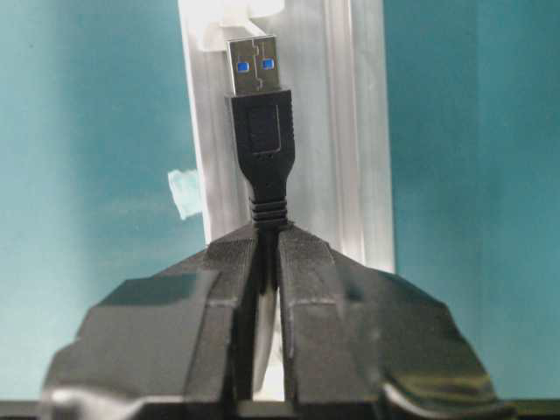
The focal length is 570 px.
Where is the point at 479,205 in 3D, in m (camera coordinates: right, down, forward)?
(0.076, -0.005, 0.213)

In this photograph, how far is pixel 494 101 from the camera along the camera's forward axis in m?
0.205

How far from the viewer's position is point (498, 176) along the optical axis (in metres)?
0.212

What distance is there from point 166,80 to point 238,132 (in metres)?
0.050

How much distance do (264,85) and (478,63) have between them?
0.091 m

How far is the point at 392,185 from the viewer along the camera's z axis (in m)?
0.207

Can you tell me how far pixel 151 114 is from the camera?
0.189 metres

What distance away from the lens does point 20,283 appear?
0.194 meters

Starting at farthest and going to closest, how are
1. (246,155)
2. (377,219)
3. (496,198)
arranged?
(496,198) > (377,219) > (246,155)

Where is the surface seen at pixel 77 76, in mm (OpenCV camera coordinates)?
(-64, -46, 182)

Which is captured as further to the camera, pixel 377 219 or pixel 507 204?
pixel 507 204

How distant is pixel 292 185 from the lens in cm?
17.4

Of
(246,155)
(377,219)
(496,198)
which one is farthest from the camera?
(496,198)

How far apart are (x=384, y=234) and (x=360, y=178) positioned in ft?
0.064

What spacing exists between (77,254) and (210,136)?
0.219 ft

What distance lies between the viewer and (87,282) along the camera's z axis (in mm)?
198

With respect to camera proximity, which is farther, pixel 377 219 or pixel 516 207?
pixel 516 207

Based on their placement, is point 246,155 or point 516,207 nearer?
point 246,155

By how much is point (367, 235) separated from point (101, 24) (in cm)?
10.8

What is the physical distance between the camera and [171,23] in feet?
0.600

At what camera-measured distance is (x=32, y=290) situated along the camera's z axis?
196 millimetres

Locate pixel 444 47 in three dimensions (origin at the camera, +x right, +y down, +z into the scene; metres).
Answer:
(0.059, -0.060, 0.198)
